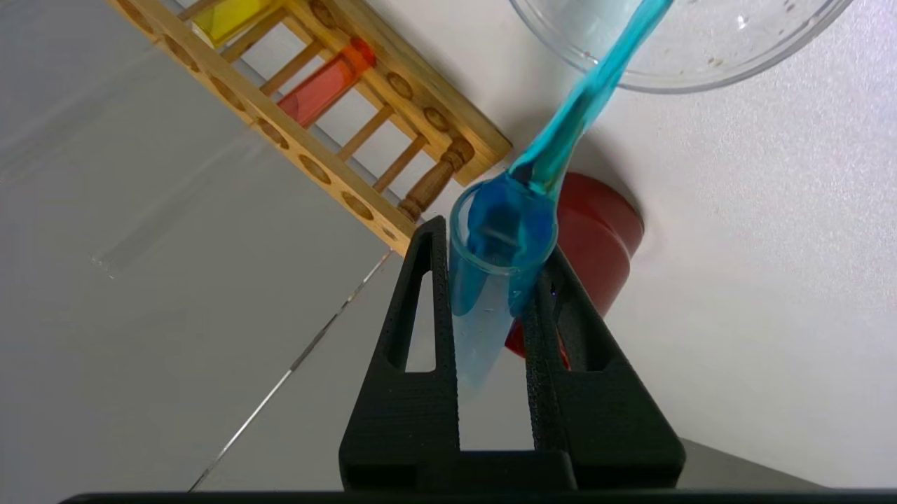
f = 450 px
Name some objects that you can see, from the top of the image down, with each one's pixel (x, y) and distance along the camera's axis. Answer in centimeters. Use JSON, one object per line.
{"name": "wooden test tube rack", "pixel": [406, 92], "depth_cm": 27.5}
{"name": "red test tube", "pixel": [312, 98], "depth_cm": 24.7}
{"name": "red cup", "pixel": [600, 233], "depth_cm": 23.2}

